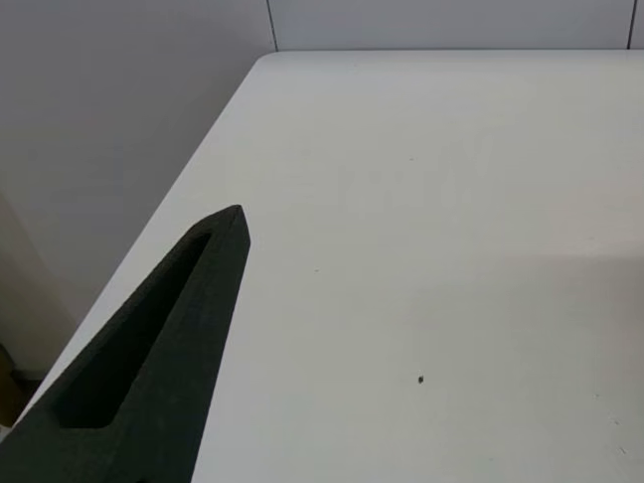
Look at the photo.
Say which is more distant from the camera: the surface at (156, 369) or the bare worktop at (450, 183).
Looks like the bare worktop at (450, 183).

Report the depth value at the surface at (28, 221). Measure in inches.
Maybe 39.9 in.

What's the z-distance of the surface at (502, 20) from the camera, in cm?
Looks like 69.2 cm.

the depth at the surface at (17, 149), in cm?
The surface at (17, 149) sits about 93.1 cm away.

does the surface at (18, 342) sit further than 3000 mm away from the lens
No.

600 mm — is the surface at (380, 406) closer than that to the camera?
Yes.

